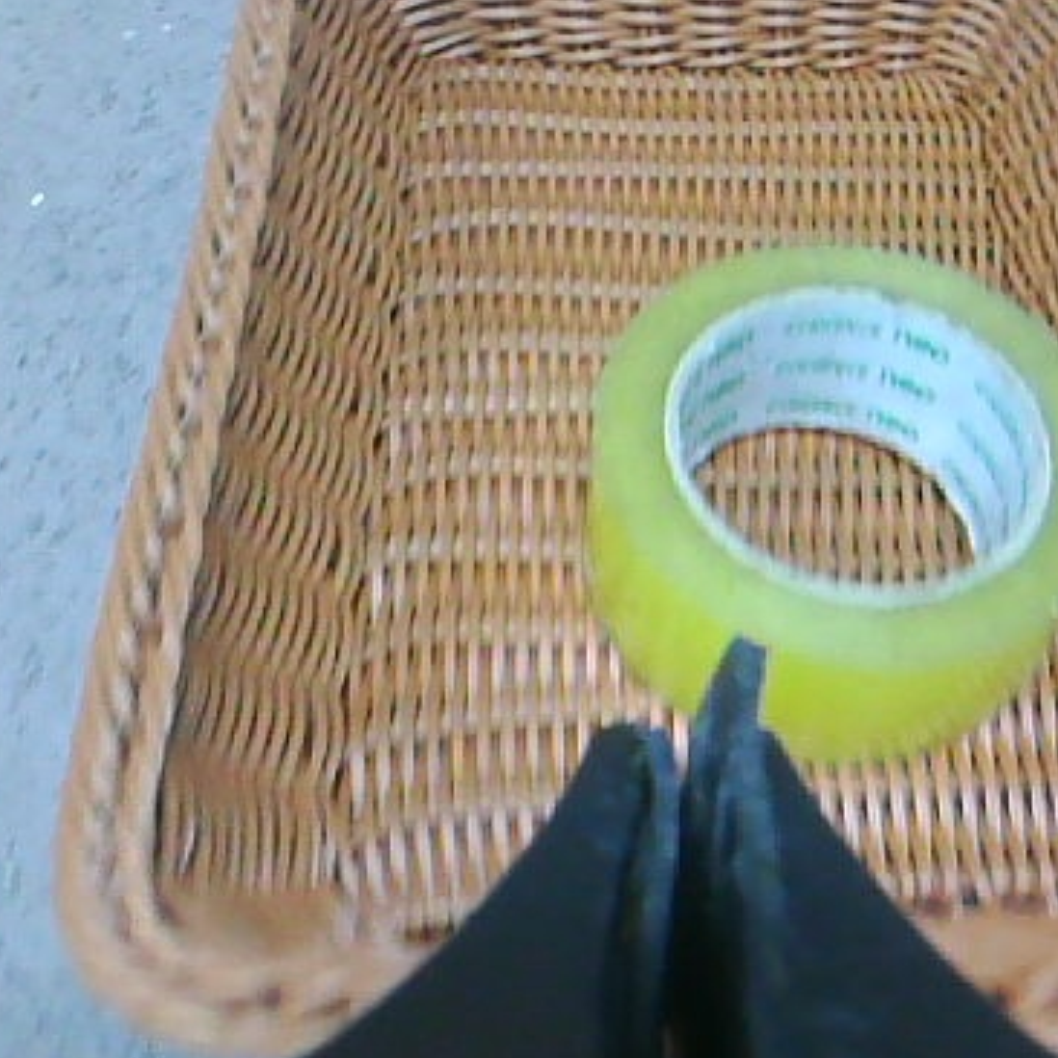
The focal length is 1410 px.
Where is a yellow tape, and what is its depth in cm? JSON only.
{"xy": [900, 354], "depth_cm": 32.4}
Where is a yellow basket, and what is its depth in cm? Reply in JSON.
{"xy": [518, 102], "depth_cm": 42.5}
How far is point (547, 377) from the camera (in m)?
0.36
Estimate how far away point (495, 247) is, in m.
0.39
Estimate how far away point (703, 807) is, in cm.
10.9
